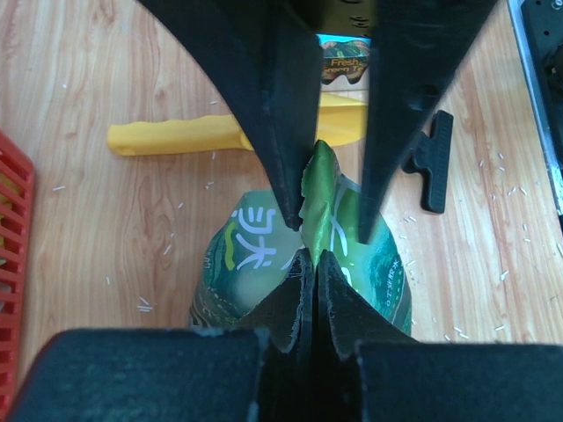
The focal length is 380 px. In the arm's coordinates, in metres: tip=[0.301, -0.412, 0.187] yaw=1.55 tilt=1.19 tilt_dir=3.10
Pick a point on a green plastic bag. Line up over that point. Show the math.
Green plastic bag: pixel (253, 246)
Going straight down, the gripper lands at: (304, 298)
Error right in the image: about -0.028 m
Error up in the image: about 0.012 m
Image right, in the arm's axes = (cos(yaw), sin(yaw)) = (cos(1.55), sin(1.55)) = (0.021, 1.000)
Image up, in the arm's axes = (-sin(yaw), cos(yaw)) = (-1.000, 0.021)
Move = error right * image right + error up * image up = -0.028 * (0.021, 1.000) + 0.012 * (-1.000, 0.021) = (-0.013, -0.028) m
Goal = tip + move = (0.301, -0.412) + (-0.013, -0.028) = (0.288, -0.440) m
Distance to move = sqrt((-0.013)^2 + (-0.028)^2) = 0.031 m
Lined up before the move (within 0.02 m)? 0.031 >= 0.02, so no
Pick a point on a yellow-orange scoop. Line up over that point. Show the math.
Yellow-orange scoop: pixel (212, 132)
Going straight down, the gripper lands at: (304, 298)
Error right in the image: about -0.080 m
Error up in the image: about 0.129 m
Image right, in the arm's axes = (cos(yaw), sin(yaw)) = (cos(1.55), sin(1.55)) = (0.021, 1.000)
Image up, in the arm's axes = (-sin(yaw), cos(yaw)) = (-1.000, 0.021)
Move = error right * image right + error up * image up = -0.080 * (0.021, 1.000) + 0.129 * (-1.000, 0.021) = (-0.131, -0.077) m
Goal = tip + move = (0.301, -0.412) + (-0.131, -0.077) = (0.170, -0.489) m
Distance to move = sqrt((-0.131)^2 + (-0.077)^2) = 0.152 m
Lined up before the move (within 0.02 m)? 0.152 >= 0.02, so no
